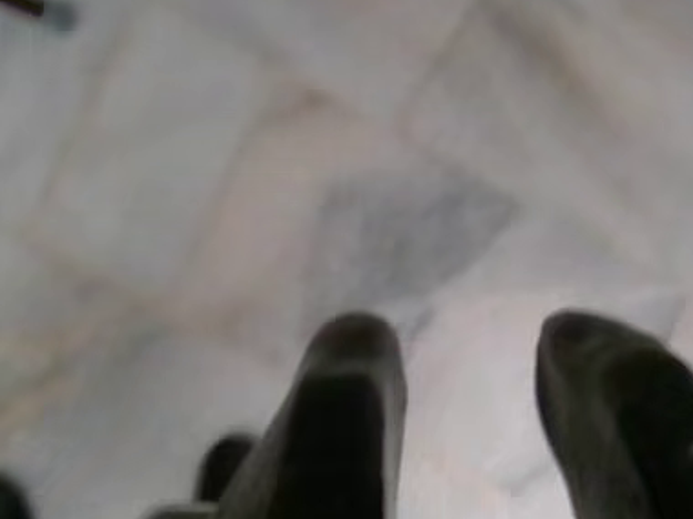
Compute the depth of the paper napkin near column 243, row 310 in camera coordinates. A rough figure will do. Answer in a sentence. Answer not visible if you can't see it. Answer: not visible
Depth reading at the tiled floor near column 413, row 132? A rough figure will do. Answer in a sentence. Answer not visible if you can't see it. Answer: From where the picture was taken, the tiled floor near column 413, row 132 is about 28 inches away.
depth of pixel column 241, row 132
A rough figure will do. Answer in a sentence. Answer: Pixel column 241, row 132 has a depth from the camera of 28 inches.
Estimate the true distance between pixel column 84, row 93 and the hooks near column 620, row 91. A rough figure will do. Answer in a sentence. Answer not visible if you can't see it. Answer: not visible
